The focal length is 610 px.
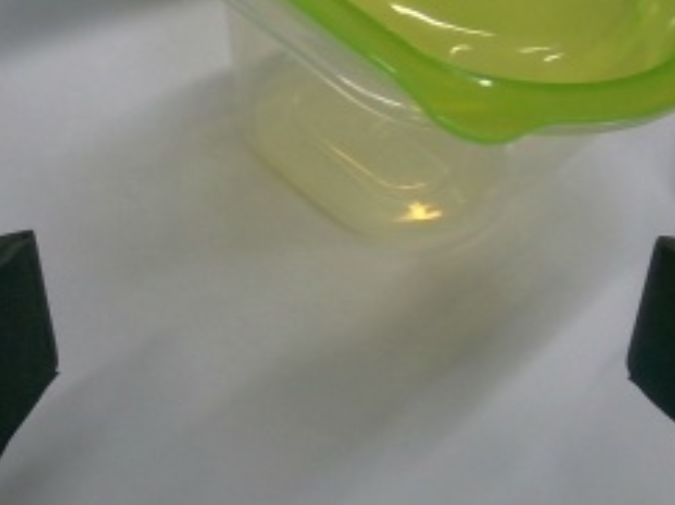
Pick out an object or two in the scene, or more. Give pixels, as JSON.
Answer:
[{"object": "green-lidded container", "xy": [468, 62]}]

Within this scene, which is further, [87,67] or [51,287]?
[87,67]

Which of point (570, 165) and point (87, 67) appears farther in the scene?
point (570, 165)

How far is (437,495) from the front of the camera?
0.117 meters

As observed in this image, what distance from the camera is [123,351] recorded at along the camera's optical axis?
0.115m

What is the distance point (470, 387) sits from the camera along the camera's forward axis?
0.131 meters

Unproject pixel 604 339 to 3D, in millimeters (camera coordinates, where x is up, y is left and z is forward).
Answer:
(-21, -63, 147)

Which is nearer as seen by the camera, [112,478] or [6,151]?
[112,478]

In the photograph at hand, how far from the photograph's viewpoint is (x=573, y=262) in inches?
6.17

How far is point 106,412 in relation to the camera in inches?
4.29

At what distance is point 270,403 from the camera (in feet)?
0.386

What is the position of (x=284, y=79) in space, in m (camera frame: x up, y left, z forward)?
(0.047, 0.014, 0.163)

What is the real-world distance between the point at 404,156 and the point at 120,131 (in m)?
0.072

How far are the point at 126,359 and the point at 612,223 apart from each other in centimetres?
13.0

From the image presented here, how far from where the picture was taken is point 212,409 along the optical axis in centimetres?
11.4

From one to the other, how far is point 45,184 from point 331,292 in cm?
6.8

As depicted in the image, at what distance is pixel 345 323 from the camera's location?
13.1 cm

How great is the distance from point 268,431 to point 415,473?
3.0 cm
